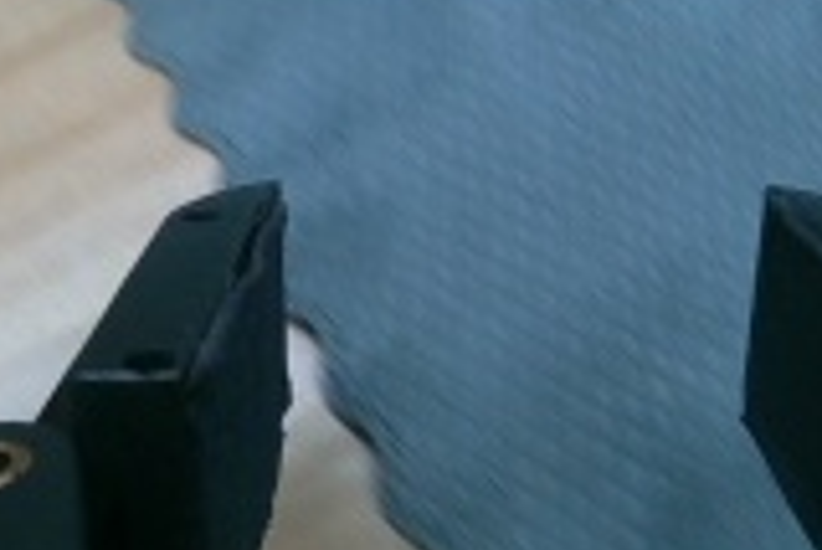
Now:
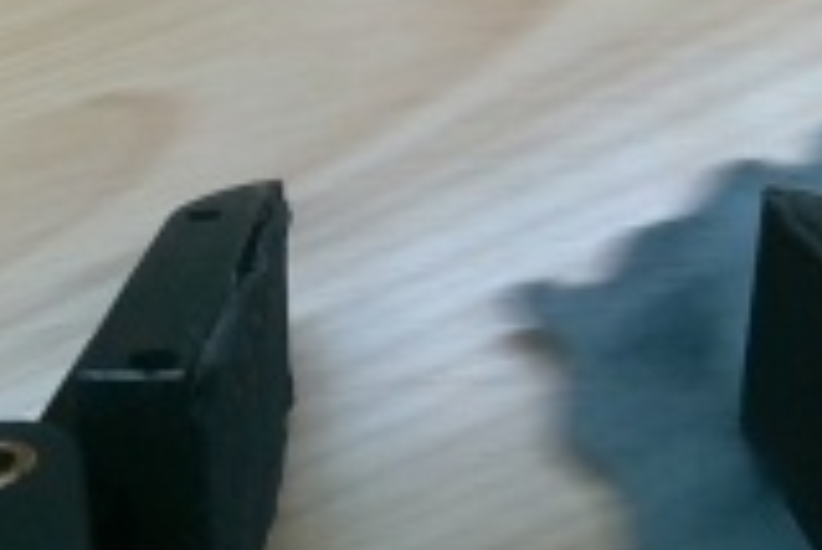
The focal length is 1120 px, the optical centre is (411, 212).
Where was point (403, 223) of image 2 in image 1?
out of view
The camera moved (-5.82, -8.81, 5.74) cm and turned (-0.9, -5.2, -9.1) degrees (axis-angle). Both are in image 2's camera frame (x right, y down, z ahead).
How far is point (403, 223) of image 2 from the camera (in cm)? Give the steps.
Match in image 1: out of view, so can't triangulate
Depth by eye: about 12.0 cm
